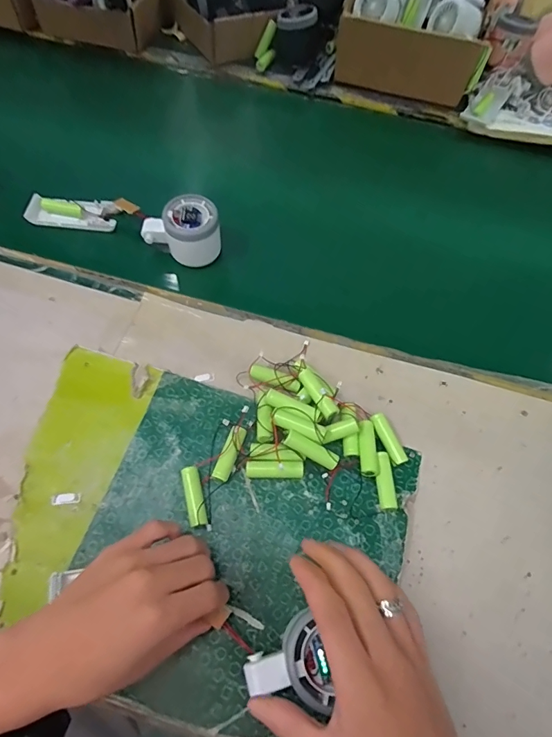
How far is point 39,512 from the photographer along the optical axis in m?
0.333

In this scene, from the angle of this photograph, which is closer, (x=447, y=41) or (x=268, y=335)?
(x=268, y=335)

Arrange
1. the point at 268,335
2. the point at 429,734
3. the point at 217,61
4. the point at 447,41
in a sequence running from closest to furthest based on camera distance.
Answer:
1. the point at 429,734
2. the point at 268,335
3. the point at 447,41
4. the point at 217,61

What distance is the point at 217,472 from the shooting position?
1.142 feet

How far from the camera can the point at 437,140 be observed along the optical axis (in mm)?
636

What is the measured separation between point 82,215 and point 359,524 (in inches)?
18.09

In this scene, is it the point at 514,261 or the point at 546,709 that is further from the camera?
the point at 514,261

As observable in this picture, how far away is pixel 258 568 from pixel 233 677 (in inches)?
2.92

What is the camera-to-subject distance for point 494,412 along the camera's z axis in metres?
0.394

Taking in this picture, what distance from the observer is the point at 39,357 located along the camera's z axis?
1.338 feet

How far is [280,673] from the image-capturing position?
10.18 inches

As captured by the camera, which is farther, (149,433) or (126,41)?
(126,41)

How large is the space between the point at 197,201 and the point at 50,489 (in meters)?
0.323

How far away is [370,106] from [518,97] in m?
0.208

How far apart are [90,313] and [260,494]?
254 millimetres

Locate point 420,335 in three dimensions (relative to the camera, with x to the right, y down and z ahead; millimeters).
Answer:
(258, -56, 750)

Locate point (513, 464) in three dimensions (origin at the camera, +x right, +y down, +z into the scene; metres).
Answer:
(0.214, 0.087, 0.372)

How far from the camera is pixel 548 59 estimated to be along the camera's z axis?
0.594 metres

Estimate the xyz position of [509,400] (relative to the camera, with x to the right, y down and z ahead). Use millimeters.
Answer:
(223, 32, 398)

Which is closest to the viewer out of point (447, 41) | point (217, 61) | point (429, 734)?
point (429, 734)

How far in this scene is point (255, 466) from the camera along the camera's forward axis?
0.350 m

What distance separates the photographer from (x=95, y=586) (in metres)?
0.244

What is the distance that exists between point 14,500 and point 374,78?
707mm
